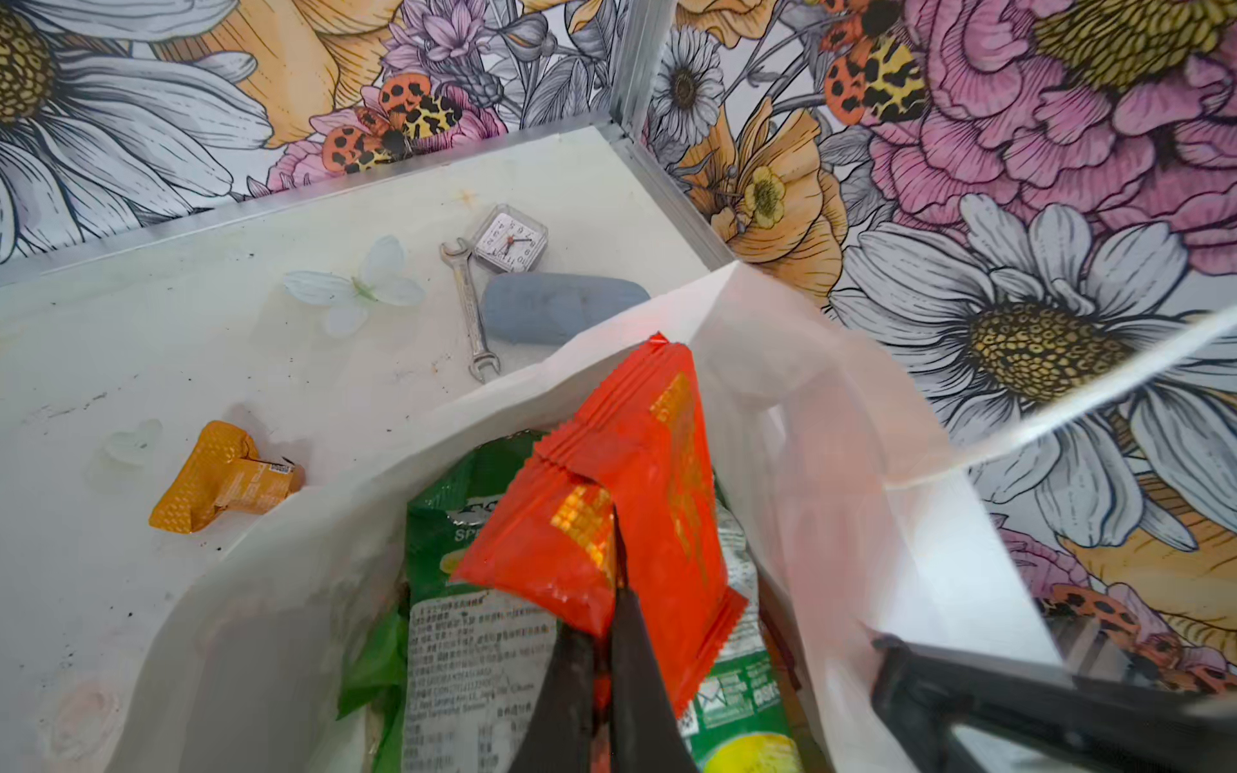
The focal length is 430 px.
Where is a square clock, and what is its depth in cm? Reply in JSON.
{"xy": [509, 243], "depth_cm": 42.6}
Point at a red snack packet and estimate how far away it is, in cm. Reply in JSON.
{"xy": [577, 487], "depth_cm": 8.5}
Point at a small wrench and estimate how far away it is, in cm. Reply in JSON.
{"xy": [457, 256], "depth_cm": 43.4}
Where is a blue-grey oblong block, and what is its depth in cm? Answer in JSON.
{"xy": [535, 307], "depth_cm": 38.7}
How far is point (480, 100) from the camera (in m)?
0.501
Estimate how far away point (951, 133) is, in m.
0.343
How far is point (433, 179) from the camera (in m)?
0.474
